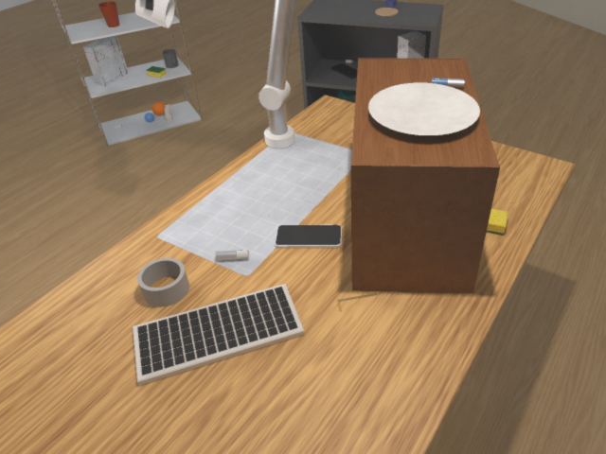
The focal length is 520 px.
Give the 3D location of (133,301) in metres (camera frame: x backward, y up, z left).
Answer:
(-1.080, -0.150, 0.342)

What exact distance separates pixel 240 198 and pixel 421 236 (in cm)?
54.1

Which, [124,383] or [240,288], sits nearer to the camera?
[124,383]

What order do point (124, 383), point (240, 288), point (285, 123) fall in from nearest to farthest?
point (124, 383)
point (240, 288)
point (285, 123)

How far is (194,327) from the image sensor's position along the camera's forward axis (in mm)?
993

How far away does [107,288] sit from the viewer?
111.2 cm

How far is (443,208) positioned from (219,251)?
1.652 feet

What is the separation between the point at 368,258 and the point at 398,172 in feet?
0.676

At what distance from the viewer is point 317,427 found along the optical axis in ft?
2.746

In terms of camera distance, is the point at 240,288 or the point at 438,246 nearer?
the point at 438,246

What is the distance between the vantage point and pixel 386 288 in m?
1.039

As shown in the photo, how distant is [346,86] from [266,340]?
56.70 inches

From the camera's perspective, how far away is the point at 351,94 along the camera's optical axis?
2.295 metres

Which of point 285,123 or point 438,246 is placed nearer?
point 438,246

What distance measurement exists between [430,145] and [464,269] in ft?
0.848

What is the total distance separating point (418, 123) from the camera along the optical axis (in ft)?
3.086

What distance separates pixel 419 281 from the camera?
101.7 centimetres

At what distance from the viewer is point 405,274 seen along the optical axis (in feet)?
3.311

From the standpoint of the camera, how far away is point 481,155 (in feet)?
2.807

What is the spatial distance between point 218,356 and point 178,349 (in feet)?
0.246

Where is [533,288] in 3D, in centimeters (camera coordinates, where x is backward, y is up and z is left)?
(-194.7, -24.0, -89.0)

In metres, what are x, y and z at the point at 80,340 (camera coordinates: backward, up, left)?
(-1.012, -0.215, 0.418)

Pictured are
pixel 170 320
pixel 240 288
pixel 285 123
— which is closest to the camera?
pixel 170 320
